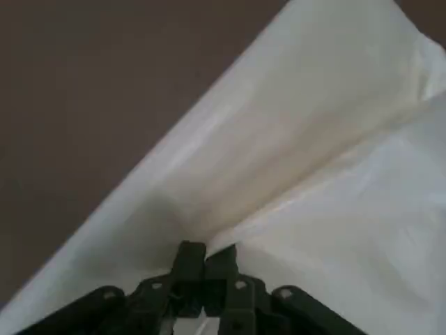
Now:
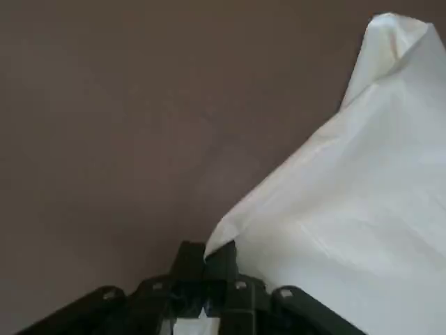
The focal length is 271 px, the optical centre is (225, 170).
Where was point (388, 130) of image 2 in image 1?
out of view
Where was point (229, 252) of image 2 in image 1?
on the gripper
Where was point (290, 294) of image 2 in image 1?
on the gripper
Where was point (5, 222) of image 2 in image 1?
out of view
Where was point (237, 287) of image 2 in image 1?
on the gripper
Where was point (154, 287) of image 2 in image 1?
on the gripper
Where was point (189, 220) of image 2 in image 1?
out of view
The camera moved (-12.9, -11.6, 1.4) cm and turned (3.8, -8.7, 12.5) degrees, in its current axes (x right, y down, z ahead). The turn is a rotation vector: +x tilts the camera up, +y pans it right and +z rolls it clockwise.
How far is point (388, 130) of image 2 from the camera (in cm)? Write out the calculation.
Same point in image 1: out of view, so can't triangulate
Estimated depth ~ 18.0 cm
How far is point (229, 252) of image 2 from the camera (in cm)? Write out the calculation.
Same point in image 1: it moves with the camera, so can't triangulate
Estimated depth ~ 13.1 cm
